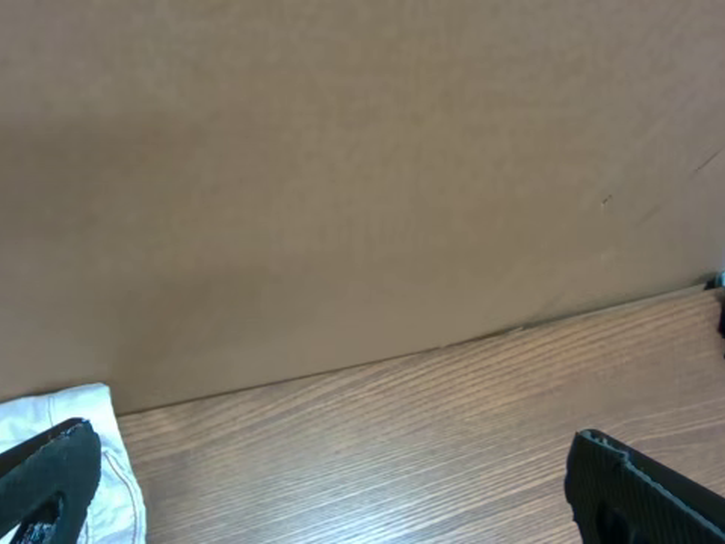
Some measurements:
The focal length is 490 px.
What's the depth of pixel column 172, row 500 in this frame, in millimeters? 403 millimeters.
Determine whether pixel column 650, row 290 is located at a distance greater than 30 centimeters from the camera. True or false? True.
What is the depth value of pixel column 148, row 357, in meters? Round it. 0.35 meters.
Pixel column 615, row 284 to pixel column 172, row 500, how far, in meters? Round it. 0.52 meters.
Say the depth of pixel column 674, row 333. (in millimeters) 654 millimeters.
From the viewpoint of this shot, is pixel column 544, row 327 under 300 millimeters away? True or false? False.
